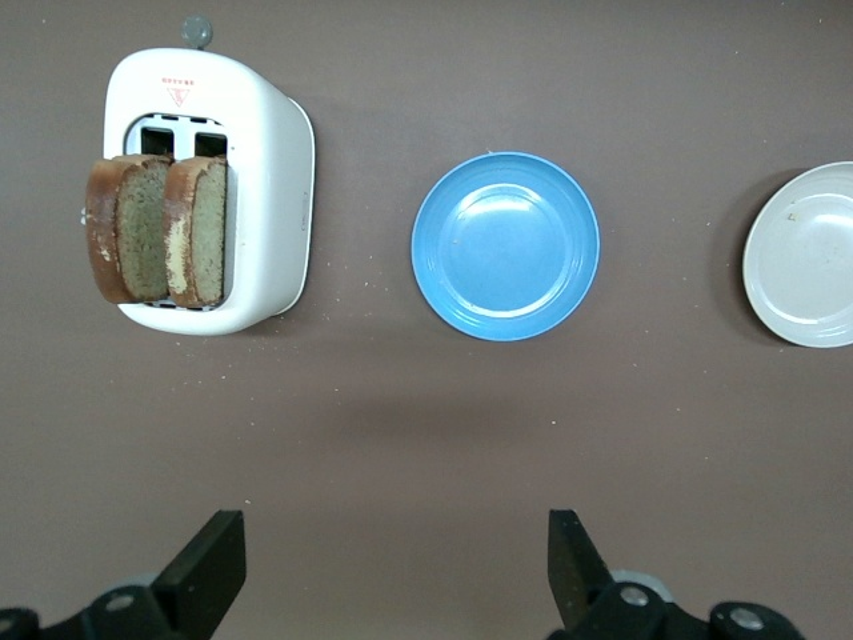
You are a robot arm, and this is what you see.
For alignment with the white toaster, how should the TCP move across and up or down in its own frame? 11.6 centimetres to the left / 17.2 centimetres up
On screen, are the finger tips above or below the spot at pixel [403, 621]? Above
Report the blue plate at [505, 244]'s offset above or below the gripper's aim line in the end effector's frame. 11.5 centimetres up
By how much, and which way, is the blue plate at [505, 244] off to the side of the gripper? 9.0 centimetres to the right
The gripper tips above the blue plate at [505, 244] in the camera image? No
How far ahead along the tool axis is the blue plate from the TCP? Approximately 40.8 centimetres
